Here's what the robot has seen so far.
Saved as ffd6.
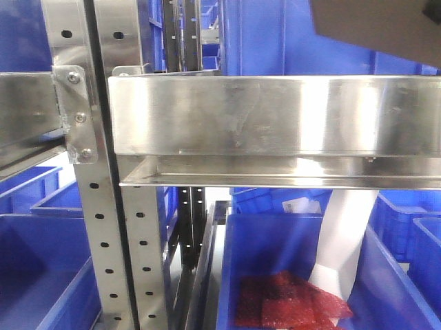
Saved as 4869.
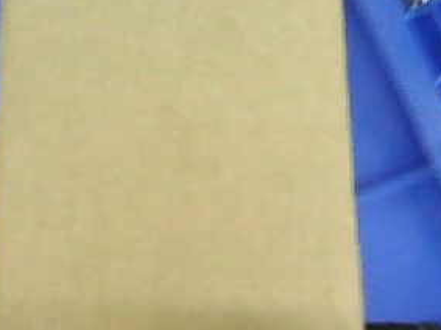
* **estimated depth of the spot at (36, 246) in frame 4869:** 94mm.
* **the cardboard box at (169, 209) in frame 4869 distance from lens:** 95mm.
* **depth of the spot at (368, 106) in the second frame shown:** 299mm.
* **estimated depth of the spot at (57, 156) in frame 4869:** 95mm.
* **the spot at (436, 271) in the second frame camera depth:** 301mm.
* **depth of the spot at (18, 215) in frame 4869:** 95mm.
